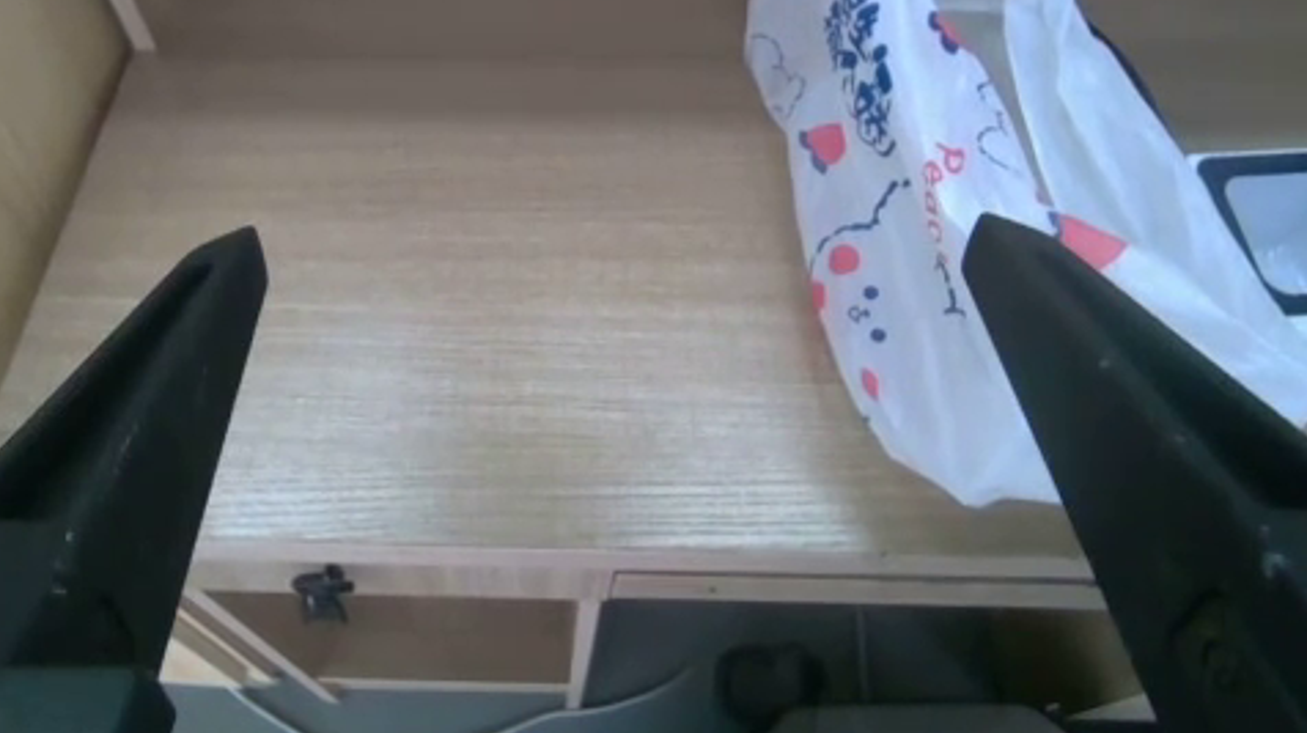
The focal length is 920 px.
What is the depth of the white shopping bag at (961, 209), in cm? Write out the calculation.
Actual span ~ 17.5 cm
Edge pixels: (815, 303), (1139, 96)
Apparent span = sqrt((1139 - 815)**2 + (303 - 96)**2) = 384 px
Distance from the camera = focal length * actual span / apparent span = 920 * 17.5 / 384 = 41.9 cm
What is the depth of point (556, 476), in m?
0.417
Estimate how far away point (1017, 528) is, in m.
0.400
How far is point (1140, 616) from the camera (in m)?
0.091
